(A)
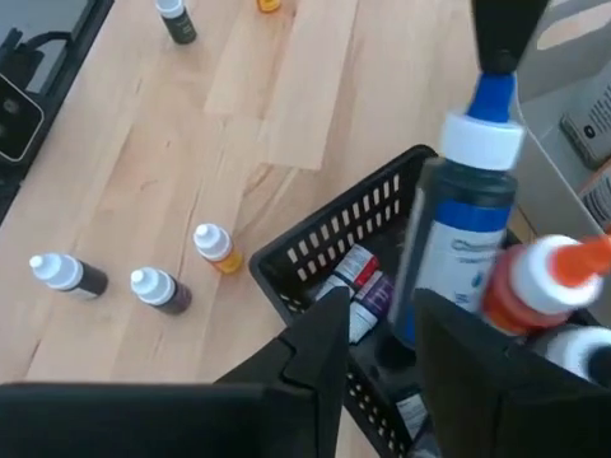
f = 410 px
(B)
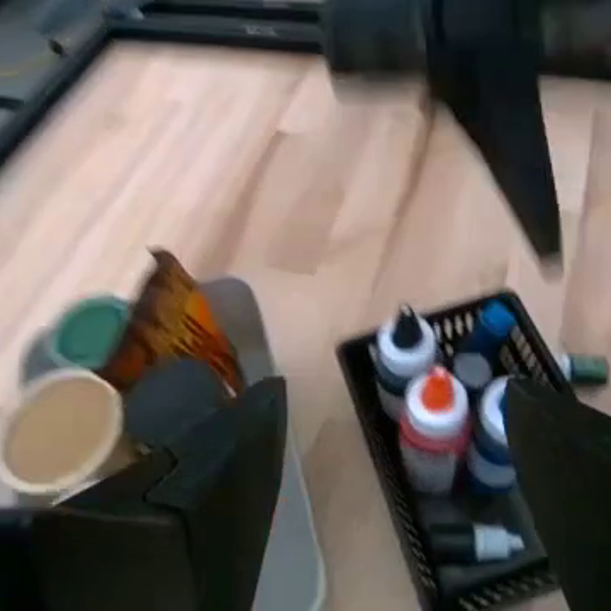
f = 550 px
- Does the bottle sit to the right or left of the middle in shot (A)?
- left
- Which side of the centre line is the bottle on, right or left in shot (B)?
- right
